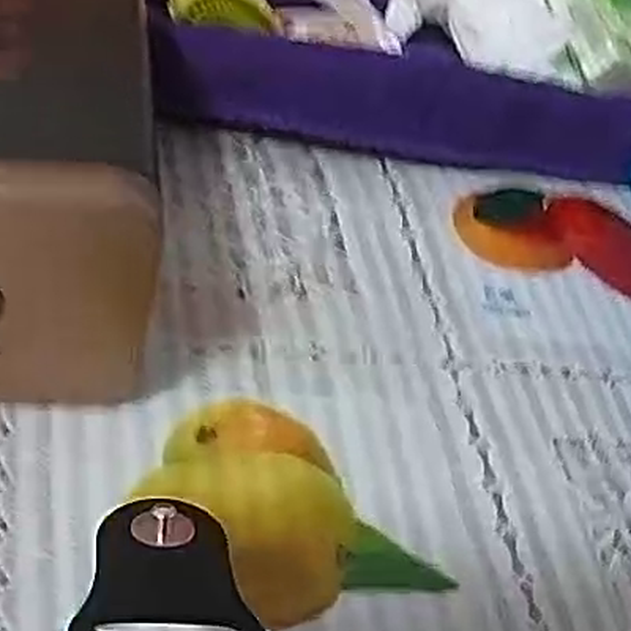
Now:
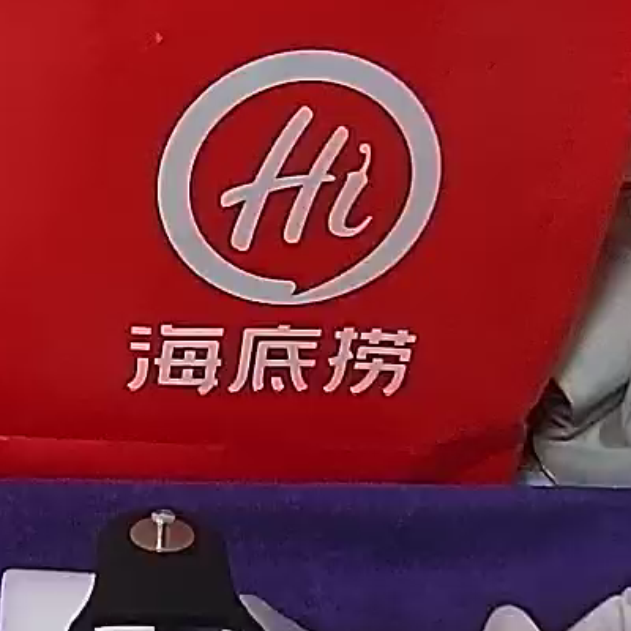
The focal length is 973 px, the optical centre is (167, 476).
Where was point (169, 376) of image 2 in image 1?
out of view
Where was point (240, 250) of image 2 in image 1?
out of view
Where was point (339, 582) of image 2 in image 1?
out of view
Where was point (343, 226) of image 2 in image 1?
out of view
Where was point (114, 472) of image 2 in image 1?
out of view
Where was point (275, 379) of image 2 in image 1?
out of view
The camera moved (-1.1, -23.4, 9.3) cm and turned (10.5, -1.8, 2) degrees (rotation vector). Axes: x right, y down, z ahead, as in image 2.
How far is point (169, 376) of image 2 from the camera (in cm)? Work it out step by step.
Same point in image 1: out of view, so can't triangulate
Estimated depth ≈ 31.8 cm
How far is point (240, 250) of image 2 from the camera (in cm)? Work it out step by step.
Same point in image 1: out of view, so can't triangulate
Estimated depth ≈ 28.7 cm
